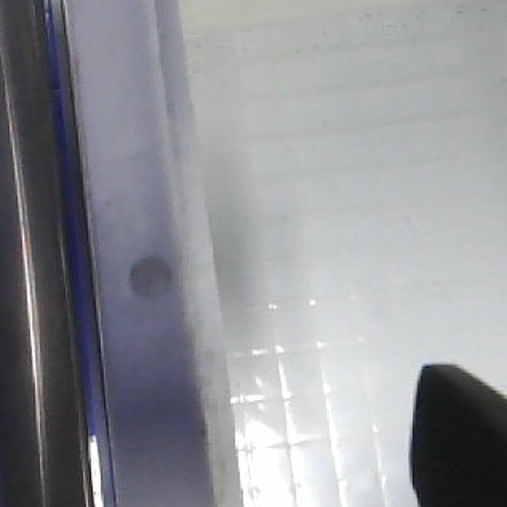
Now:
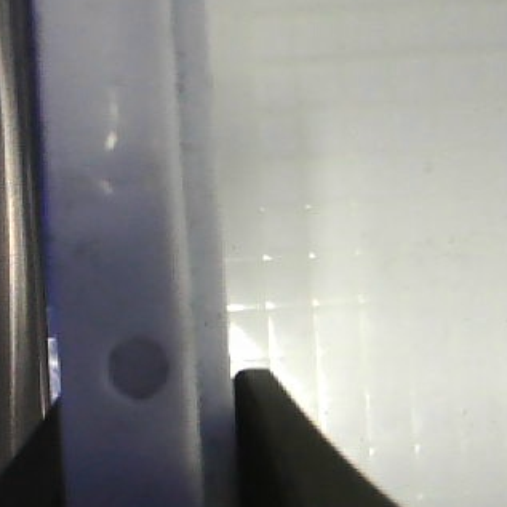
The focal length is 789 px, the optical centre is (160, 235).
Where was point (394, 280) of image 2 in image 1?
[387, 320]
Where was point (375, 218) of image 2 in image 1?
[365, 266]
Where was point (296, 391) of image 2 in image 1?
[308, 424]
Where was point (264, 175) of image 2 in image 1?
[265, 234]
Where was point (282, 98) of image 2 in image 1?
[275, 168]
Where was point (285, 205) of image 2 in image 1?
[285, 259]
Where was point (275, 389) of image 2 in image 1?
on the gripper
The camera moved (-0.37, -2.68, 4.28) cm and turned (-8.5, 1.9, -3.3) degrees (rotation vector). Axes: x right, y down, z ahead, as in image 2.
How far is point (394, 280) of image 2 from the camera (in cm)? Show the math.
Match in image 1: (387, 320)
Lens distortion: small
With the camera's turn undone = (387, 320) rotated by (8.5, -1.9, 3.3) degrees = (356, 214)
Shift in y = 214 − 280 = -66 px
Pixels from centre = 214 − 235 = -21 px
Depth = (focal length × move down − pixels from centre × move ahead) ÷ shift = (789 × (-2.68) − (-21) × 4.28) ÷ (-66) = (-2114.52 − (-89.88)) ÷ (-66) = -2024.64 ÷ (-66) = 30.7 cm
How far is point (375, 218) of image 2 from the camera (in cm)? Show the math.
Match in image 1: (365, 266)
Lens distortion: small
With the camera's turn undone = (365, 266) rotated by (8.5, -1.9, 3.3) degrees = (339, 160)
Shift in y = 160 − 218 = -58 px
Pixels from centre = 160 − 235 = -75 px
Depth = (focal length × move down − pixels from centre × move ahead) ÷ shift = (789 × (-2.68) − (-75) × 4.28) ÷ (-58) = (-2114.52 − (-321)) ÷ (-58) = -1793.52 ÷ (-58) = 30.9 cm
